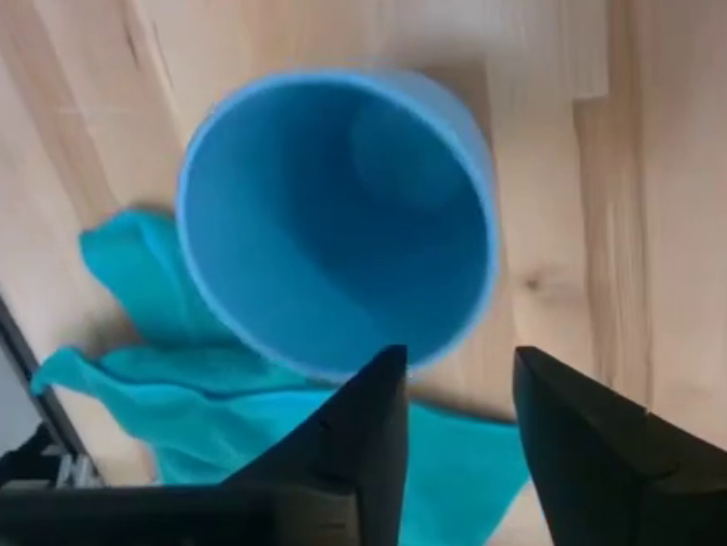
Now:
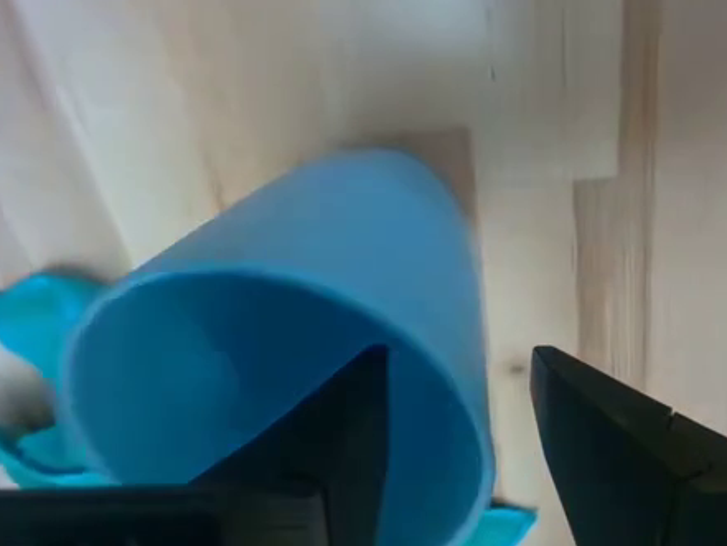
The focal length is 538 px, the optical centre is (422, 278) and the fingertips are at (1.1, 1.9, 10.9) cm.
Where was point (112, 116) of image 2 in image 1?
[193, 67]
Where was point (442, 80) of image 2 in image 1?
[462, 11]
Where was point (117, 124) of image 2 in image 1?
[196, 73]
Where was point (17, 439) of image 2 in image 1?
[101, 357]
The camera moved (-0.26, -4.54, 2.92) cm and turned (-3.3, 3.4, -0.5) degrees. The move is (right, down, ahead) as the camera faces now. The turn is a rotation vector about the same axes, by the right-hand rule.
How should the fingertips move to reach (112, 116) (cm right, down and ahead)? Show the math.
Match in image 1: (193, 67)
Lens distortion: small
Corrected for the turn = (193, 67) rotated by (3.3, -3.4, 0.5) degrees = (150, 22)
Parallax in y = 22 - 116 = -94 px
Pixels from centre = 22 - 278 = -256 px
Depth = (focal length × move down - pixels from centre × move ahead) / parallax = (538 × (-4.54) - (-256) × 2.92) / (-94) = (-2442.52 - (-747.52)) / (-94) = -1695 / (-94) = 18.0 cm
Right of the camera ≈ -10.5 cm
Down from the camera ≈ -5.5 cm
From the fingertips = (right, down, depth) - fingertips = (-10.5, -5.5, 18.0) - (1.1, 1.9, 10.9) = (-11.6, -7.4, 7.1) cm
Between the fingers? no
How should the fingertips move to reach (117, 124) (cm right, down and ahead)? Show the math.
Match in image 1: (196, 73)
Lens distortion: small
Corrected for the turn = (196, 73) rotated by (3.3, -3.4, 0.5) degrees = (153, 28)
Parallax in y = 28 - 124 = -96 px
Pixels from centre = 28 - 278 = -250 px
Depth = (focal length × move down - pixels from centre × move ahead) / parallax = (538 × (-4.54) - (-250) × 2.92) / (-96) = (-2442.52 - (-730)) / (-96) = -1712.52 / (-96) = 17.8 cm
Right of the camera ≈ -10.2 cm
Down from the camera ≈ -5.2 cm
From the fingertips = (right, down, depth) - fingertips = (-10.2, -5.2, 17.8) - (1.1, 1.9, 10.9) = (-11.3, -7.1, 6.9) cm
Between the fingers? no
